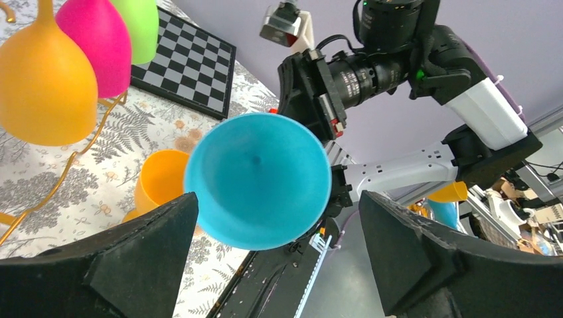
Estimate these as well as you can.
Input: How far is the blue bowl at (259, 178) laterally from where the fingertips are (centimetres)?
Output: Left: 1.4 cm.
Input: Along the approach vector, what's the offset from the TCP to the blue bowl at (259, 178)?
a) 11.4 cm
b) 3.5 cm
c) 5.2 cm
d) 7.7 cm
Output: b) 3.5 cm
